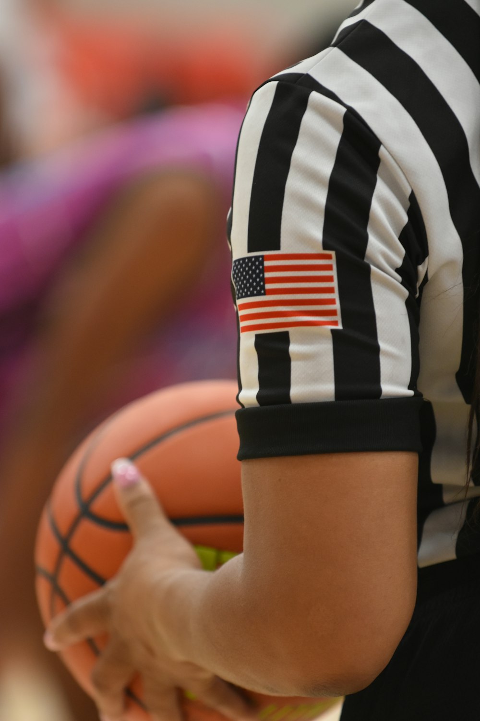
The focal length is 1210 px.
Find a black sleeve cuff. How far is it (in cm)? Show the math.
Position in the image: (330, 427)
Endpoints: (238, 432), (418, 422)
Size in pixels = √((418 - 238)² + (432 - 422)²) = 180 px
Real size ≈ 12.5 cm
Depth = focal length · real size / size in pixels = 1210 · 12.5 / 180 = 84.0 cm
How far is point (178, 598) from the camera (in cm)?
102.4
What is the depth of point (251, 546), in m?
0.871
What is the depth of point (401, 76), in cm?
86.3
